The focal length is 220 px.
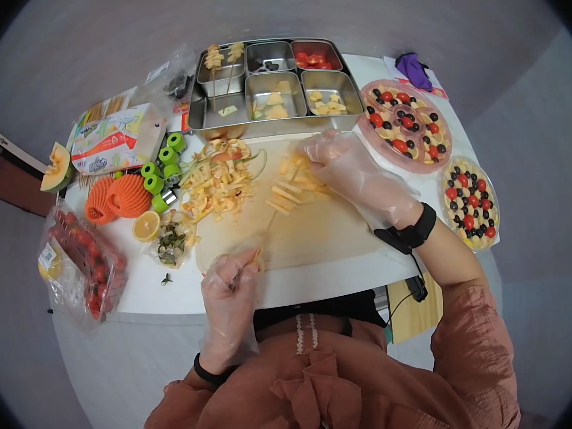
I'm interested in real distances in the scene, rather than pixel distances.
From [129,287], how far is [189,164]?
0.862 ft

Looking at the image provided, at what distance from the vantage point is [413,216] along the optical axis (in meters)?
0.250

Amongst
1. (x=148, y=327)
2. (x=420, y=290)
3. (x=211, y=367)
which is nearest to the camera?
(x=211, y=367)

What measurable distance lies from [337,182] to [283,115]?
20.7 cm

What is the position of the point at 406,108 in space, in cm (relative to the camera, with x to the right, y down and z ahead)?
(29.0, -25.8, 42.9)

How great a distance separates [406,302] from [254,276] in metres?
0.580

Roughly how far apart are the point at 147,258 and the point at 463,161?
0.725m

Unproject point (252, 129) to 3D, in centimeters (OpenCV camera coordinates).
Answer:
(-6.5, -16.3, 39.8)

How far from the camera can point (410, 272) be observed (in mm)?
363

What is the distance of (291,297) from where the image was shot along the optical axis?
1.139 feet

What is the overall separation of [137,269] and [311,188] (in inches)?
13.79

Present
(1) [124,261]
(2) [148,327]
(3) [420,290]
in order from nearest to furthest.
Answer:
(1) [124,261]
(3) [420,290]
(2) [148,327]

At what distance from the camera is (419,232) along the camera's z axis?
0.794ft

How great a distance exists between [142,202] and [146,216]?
0.086 feet

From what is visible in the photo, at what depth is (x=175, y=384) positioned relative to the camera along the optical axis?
243mm

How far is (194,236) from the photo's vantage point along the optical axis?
349 millimetres

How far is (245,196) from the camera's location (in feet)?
1.206

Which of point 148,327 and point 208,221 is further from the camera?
point 148,327

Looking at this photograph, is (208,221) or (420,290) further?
(420,290)

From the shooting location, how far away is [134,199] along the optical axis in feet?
1.027

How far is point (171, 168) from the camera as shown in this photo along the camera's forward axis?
0.364m

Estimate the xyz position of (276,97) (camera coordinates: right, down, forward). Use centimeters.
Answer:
(-1.9, -24.9, 42.2)

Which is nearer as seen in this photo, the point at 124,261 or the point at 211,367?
the point at 211,367
